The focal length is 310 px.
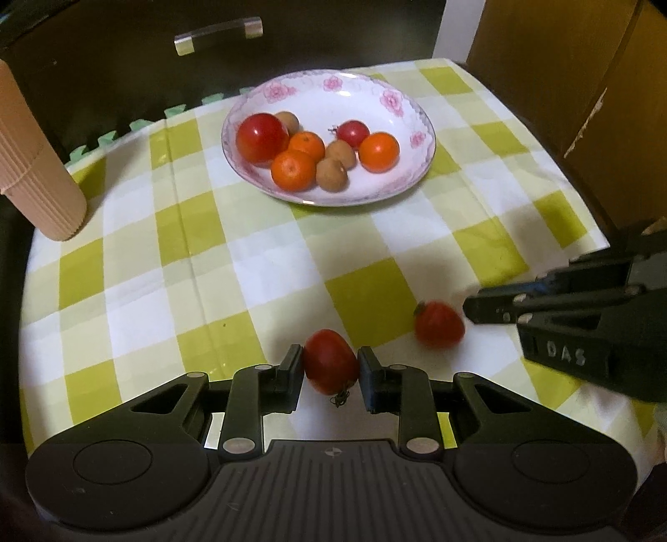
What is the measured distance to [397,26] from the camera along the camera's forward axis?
0.270 m

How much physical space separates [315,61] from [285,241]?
0.235 meters

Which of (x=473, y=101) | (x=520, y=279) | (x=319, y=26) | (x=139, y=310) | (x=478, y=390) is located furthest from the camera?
(x=473, y=101)

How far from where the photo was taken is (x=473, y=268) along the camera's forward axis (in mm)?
223

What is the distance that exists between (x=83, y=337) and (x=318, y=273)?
0.619 ft

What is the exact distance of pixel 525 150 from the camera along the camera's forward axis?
0.911ft

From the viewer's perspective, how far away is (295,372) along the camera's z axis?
0.390ft

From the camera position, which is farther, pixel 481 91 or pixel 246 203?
pixel 481 91

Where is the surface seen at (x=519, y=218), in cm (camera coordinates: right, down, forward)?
(17.1, -5.8, 24.4)

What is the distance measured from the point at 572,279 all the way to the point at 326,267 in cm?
15.9

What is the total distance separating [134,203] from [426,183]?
0.258 meters

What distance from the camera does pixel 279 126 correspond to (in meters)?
0.212

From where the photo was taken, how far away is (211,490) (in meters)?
0.045

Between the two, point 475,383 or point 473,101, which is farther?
point 473,101

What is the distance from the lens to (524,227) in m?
0.241

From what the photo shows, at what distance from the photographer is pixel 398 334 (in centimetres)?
20.1

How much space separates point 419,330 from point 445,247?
7.4 cm

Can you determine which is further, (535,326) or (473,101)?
(473,101)

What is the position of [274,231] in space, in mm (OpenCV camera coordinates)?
(-43, -38, 226)

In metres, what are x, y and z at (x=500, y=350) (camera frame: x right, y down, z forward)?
(0.122, 0.049, 0.198)

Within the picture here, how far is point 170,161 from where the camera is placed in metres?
0.248

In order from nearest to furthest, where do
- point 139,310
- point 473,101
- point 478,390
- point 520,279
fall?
point 478,390 → point 139,310 → point 520,279 → point 473,101

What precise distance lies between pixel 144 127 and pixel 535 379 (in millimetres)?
438
